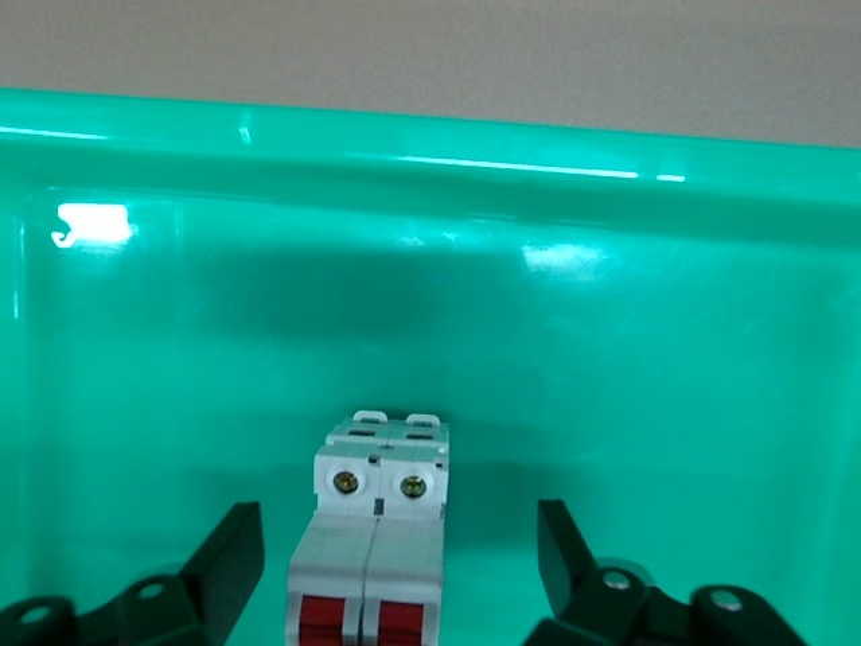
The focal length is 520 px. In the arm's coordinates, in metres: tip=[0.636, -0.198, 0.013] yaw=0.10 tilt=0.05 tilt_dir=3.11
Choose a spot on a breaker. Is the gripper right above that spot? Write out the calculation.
Breaker: pixel (378, 540)
Where the gripper would land: (399, 514)
Offset right in the picture: about -0.002 m
Offset up in the picture: about 0.010 m (measured in the arm's xy plane; from this camera angle, the point appears below the landing spot)
Picture right, in the arm's axes = (cos(yaw), sin(yaw)) = (cos(0.10), sin(0.10)) = (0.995, 0.100)
Picture up, in the arm's axes = (-sin(yaw), cos(yaw)) = (-0.100, 0.995)
Move = offset right * picture right + offset up * picture up = -0.002 * (0.995, 0.100) + 0.010 * (-0.100, 0.995) = (-0.003, 0.010) m
Target = tip + move = (0.636, -0.198) + (-0.003, 0.010) = (0.633, -0.188) m
Length of the move = sqrt((-0.003)^2 + 0.010^2) = 0.010 m
Lined up (within 0.02 m)? 0.010 < 0.02, so yes
